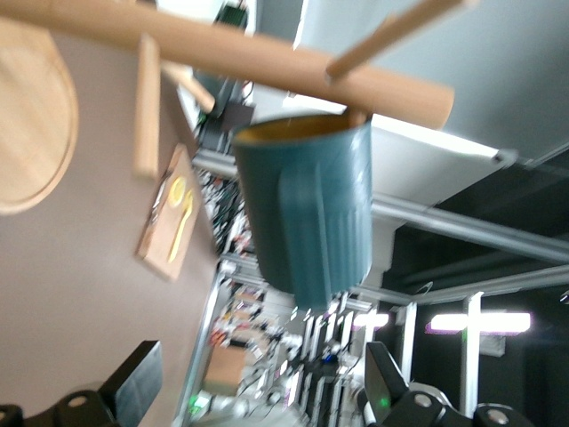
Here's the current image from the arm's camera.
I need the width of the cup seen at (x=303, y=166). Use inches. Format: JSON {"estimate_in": 2.6}
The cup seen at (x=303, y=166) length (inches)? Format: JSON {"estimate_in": 4.4}
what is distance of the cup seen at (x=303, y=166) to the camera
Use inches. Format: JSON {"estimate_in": 6.1}
